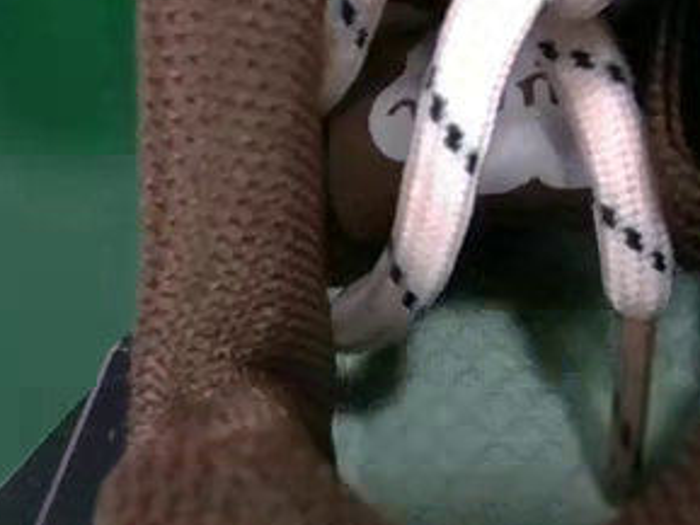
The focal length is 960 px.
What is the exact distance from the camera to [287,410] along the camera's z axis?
6.0 cm

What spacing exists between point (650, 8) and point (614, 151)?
0.036 feet

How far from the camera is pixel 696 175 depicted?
70 millimetres

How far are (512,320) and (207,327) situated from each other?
0.135 feet

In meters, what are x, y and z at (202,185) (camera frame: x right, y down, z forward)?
(-0.009, -0.005, 0.062)

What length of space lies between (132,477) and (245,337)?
0.43 inches

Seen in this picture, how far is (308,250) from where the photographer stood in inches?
2.52

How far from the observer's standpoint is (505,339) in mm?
93

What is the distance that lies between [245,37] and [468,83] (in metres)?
0.02

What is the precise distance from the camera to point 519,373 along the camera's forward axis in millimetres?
91

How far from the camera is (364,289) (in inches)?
2.98

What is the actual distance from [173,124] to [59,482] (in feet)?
0.09

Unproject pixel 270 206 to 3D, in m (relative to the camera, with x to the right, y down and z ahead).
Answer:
(-0.005, -0.004, 0.062)

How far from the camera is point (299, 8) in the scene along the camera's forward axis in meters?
0.06

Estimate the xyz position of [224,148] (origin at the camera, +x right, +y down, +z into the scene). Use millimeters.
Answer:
(-8, -7, 62)

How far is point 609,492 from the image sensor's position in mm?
84

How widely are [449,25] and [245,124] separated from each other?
1.6 cm

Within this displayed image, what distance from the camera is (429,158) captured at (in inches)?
2.70
